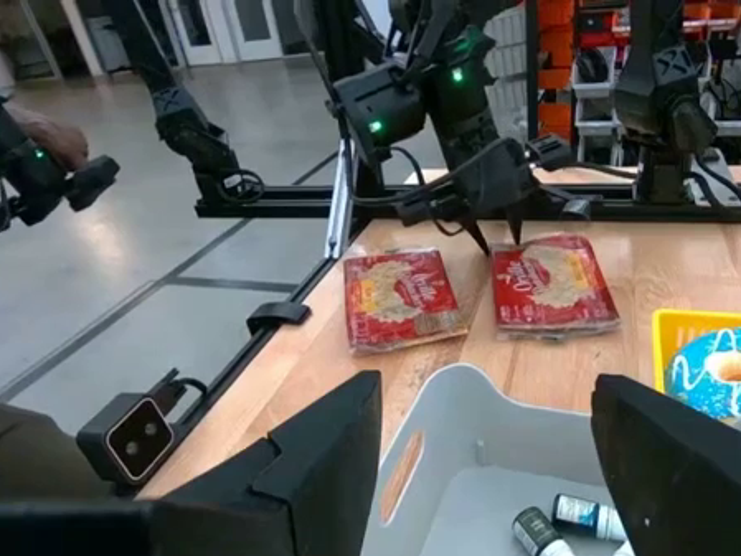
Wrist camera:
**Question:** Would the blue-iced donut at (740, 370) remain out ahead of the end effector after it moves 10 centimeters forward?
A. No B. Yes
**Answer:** B

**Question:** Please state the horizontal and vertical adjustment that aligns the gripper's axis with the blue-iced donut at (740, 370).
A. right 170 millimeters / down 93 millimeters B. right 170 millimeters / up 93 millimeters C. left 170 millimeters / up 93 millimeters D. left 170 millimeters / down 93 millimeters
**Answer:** A

